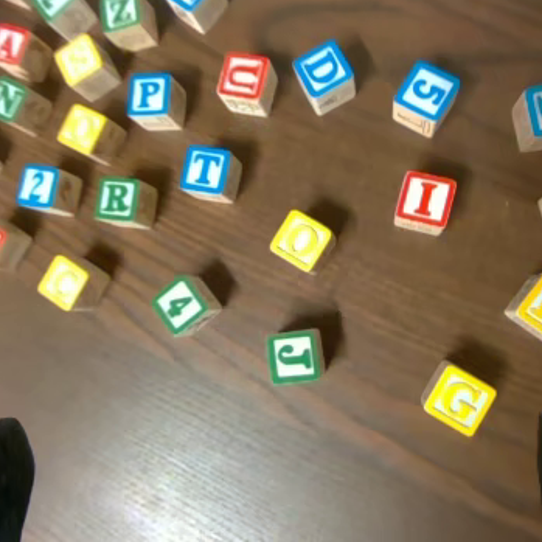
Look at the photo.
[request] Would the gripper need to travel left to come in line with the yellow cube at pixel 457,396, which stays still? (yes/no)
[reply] no
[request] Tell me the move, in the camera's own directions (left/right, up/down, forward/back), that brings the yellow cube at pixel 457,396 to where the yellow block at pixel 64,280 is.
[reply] left 248mm / up 64mm / forward 62mm
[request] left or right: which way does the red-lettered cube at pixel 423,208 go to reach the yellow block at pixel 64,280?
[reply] left
